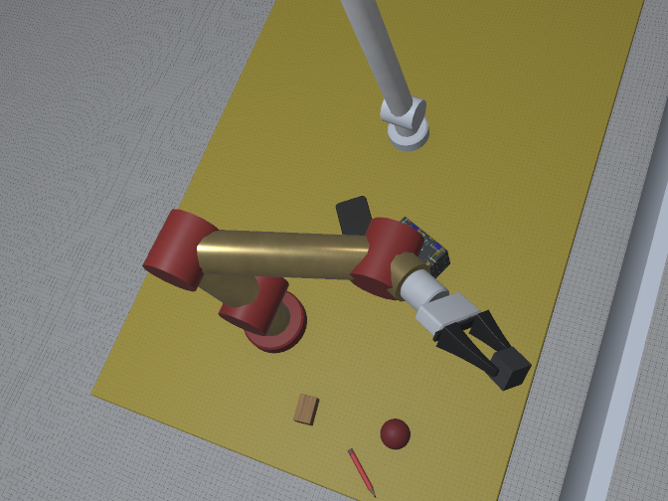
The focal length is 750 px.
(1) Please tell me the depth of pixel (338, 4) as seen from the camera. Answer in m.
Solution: approx. 1.88m
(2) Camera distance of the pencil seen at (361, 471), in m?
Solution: approx. 1.42m
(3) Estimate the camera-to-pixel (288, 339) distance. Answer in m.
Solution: approx. 1.53m
